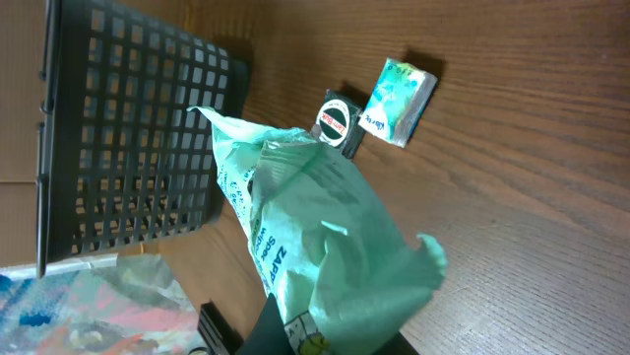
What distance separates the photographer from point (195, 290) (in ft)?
2.352

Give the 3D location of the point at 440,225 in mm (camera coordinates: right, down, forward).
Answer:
(121, 46, 300)

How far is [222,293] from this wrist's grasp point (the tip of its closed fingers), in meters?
0.585

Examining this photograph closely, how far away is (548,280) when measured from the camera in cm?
23.6

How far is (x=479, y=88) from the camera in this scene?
0.277 meters

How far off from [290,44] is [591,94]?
14.67 inches

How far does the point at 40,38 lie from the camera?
2.102ft

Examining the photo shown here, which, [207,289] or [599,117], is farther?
[207,289]

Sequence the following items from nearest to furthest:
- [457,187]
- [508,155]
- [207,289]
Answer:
[508,155], [457,187], [207,289]

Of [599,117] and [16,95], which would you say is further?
[16,95]

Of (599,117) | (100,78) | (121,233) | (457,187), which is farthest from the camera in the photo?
(121,233)

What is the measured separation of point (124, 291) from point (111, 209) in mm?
556

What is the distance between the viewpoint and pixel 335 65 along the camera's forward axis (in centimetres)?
40.9

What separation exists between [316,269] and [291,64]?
0.445 m

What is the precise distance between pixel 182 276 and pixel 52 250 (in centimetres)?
37.0

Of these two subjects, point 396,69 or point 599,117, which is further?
point 396,69

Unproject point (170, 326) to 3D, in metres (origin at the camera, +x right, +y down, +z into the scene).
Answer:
(-0.460, 0.491, 1.032)

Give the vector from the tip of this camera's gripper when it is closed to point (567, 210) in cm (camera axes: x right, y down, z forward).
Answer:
(18.5, -1.0, 13.4)

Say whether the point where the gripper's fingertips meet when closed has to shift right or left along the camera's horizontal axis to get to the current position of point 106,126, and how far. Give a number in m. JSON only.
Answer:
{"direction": "left", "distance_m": 0.280}

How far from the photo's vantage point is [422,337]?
30.9 cm

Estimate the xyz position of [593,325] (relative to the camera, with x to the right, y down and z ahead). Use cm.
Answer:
(19.3, 10.3, 21.7)

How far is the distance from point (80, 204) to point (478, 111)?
1.677ft

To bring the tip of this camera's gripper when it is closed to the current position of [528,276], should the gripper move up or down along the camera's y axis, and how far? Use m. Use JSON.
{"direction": "down", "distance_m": 0.043}

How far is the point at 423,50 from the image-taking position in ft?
1.042

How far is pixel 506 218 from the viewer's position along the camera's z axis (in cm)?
25.8

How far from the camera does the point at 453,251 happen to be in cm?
29.0

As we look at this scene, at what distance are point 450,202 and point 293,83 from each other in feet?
0.942
